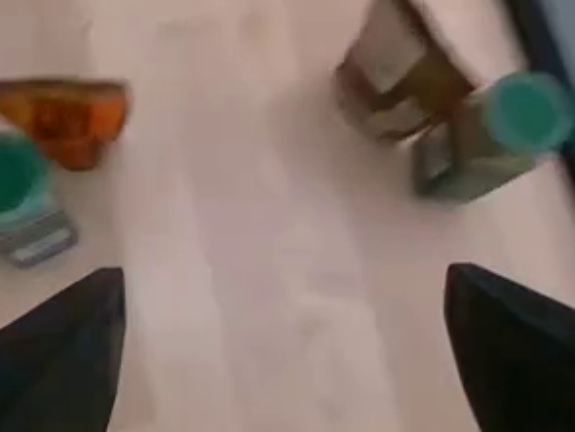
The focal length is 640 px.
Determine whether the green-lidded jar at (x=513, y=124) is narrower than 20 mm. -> no
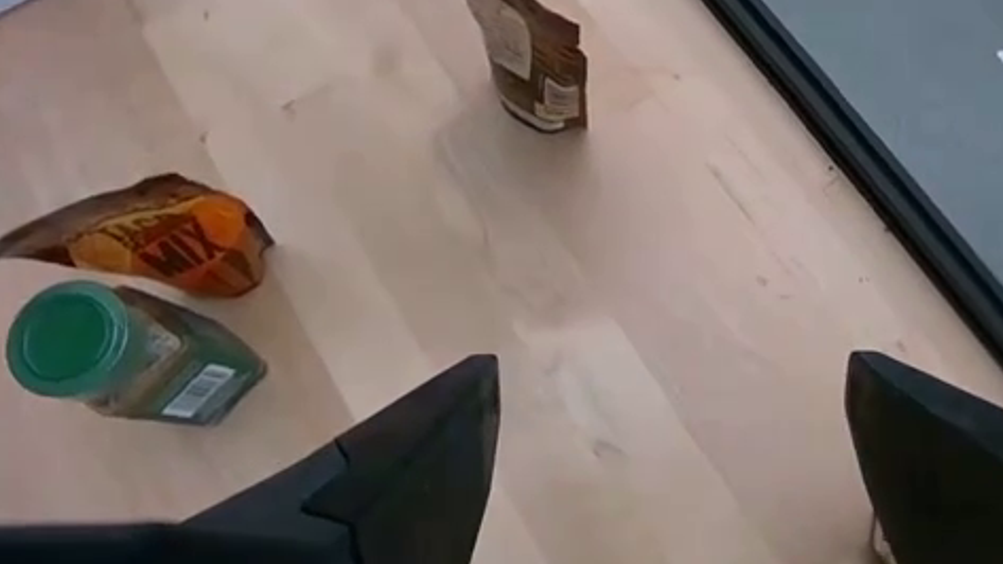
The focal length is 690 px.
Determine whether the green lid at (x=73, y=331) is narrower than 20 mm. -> no
